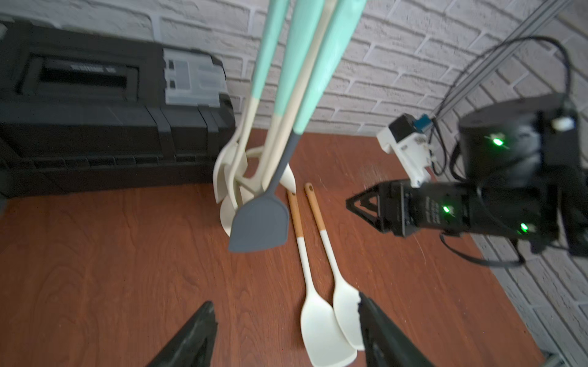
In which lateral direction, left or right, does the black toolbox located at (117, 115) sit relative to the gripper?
left
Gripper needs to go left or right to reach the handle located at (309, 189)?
right
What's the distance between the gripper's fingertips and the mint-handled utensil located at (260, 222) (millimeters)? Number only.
215
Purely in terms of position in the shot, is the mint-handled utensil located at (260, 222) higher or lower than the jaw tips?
higher
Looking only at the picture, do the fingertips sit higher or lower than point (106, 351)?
higher
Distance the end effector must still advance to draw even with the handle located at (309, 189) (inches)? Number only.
16.2
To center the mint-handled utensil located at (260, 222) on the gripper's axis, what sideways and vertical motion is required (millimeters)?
43 left / 91 down
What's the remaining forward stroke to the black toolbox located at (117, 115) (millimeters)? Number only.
238
